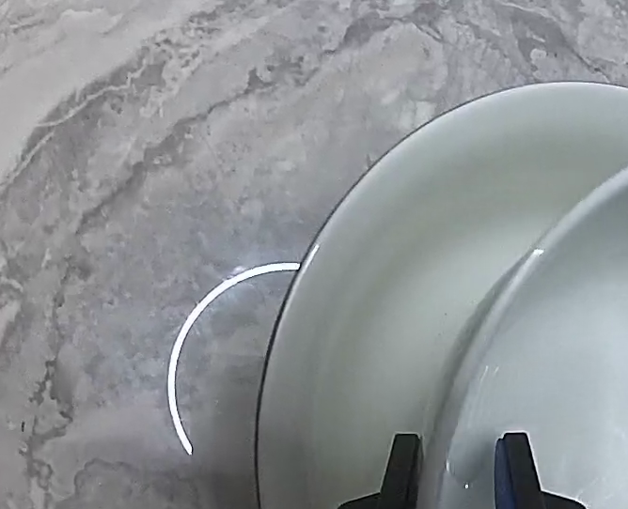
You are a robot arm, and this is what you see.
**Does point <321, 303> sit beyond the 0.31 metres mark from the camera?
a) Yes b) No**
b) No

**Say how far point <243, 390> is from point <358, 328>.
a) 0.055 metres b) 0.098 metres**
a) 0.055 metres

**Out of point <620, 47> and point <279, 263>, which is closer in?
a) point <620, 47> b) point <279, 263>**
b) point <279, 263>

**Say which is nearer to the lens: point <358, 328> or point <243, 390>.
a) point <358, 328> b) point <243, 390>**
a) point <358, 328>

**Point <584, 311> vs point <142, 69>: is the first one farther from the camera?
a) Yes b) No**
b) No

**How distant is point <279, 263> from point <584, 311>?
a) 0.436 metres b) 0.199 metres c) 0.091 metres d) 0.041 metres**
c) 0.091 metres

